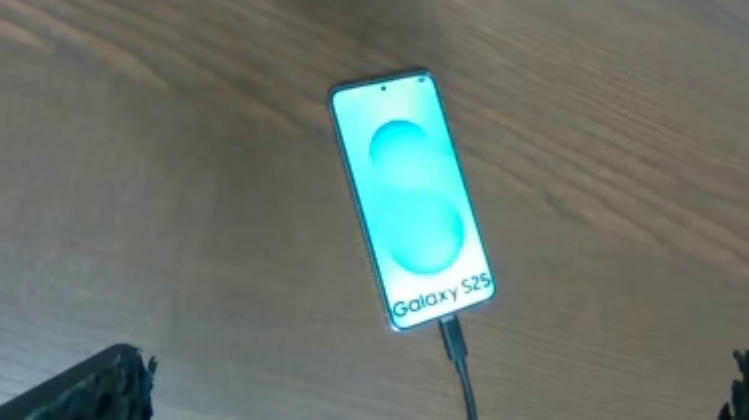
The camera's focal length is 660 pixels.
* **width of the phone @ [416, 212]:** 68 mm
